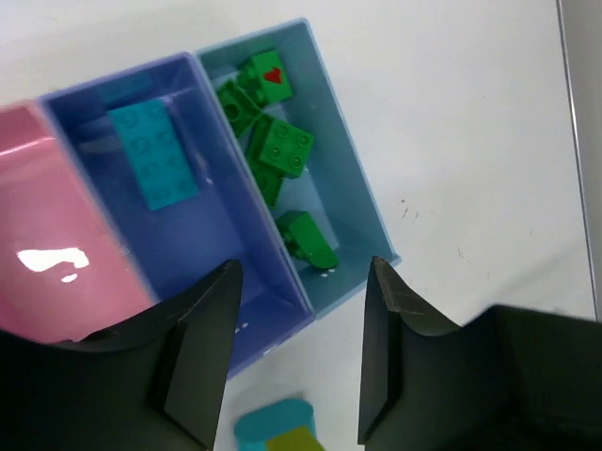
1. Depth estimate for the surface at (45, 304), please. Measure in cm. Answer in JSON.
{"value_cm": 22.3}
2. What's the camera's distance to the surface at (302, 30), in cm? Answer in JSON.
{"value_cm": 21.9}
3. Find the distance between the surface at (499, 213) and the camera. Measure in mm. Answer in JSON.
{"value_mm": 410}
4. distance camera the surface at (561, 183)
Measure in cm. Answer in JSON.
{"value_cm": 46.1}
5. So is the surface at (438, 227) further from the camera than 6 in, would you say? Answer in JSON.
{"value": true}
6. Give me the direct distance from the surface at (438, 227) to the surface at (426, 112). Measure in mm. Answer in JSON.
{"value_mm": 114}
